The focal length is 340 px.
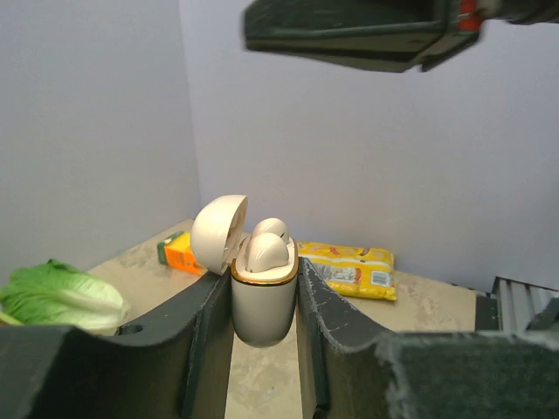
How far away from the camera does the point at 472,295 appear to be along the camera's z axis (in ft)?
2.014

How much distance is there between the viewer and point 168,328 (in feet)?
0.247

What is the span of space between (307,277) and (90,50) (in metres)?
0.692

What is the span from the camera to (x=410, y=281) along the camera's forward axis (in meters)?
0.653

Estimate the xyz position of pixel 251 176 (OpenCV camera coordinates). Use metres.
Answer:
(-0.084, -0.088, 0.844)

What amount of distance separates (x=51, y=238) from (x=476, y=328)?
29.60 inches

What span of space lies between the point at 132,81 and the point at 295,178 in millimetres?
401

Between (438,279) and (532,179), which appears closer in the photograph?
(532,179)

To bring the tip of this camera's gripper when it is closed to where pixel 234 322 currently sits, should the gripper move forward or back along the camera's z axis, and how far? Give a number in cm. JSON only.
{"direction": "back", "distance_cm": 3.0}

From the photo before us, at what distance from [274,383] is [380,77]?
53.7 centimetres

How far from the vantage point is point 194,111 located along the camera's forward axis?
2.821 ft

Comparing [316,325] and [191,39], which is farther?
[191,39]

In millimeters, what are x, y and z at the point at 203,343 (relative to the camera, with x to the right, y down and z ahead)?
(-18, 29, 74)

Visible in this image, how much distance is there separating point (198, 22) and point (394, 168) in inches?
21.31

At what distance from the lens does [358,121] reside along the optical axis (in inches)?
26.26

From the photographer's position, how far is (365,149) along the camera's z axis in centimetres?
68.0

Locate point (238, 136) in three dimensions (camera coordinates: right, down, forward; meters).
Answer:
(-0.111, -0.182, 0.820)

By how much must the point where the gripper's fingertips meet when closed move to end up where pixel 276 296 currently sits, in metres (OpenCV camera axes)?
(0.005, 0.003, -0.037)

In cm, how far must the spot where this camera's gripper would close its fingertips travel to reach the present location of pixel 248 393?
34.9

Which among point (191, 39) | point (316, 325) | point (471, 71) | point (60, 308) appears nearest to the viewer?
point (316, 325)

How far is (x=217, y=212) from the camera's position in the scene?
0.113m

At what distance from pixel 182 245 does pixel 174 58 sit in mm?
438

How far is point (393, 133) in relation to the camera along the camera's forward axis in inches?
25.33

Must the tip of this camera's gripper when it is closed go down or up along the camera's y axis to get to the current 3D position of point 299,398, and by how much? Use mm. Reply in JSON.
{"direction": "down", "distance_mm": 208}

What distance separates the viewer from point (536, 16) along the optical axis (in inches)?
5.94

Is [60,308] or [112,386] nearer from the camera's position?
[112,386]

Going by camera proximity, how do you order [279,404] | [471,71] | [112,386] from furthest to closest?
[471,71] > [279,404] > [112,386]
